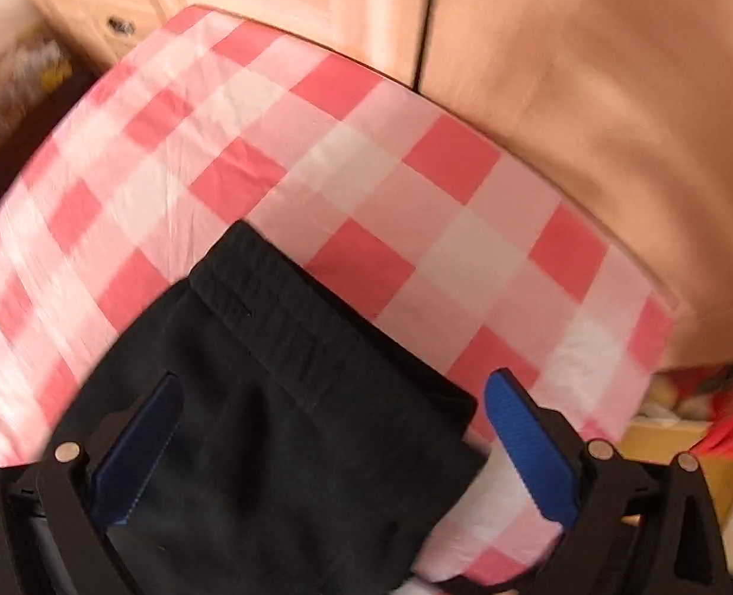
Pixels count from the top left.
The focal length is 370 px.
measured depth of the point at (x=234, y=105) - 239 mm
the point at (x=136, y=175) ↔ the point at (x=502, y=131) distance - 296 mm
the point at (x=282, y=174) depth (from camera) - 227 mm
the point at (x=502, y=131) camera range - 272 mm
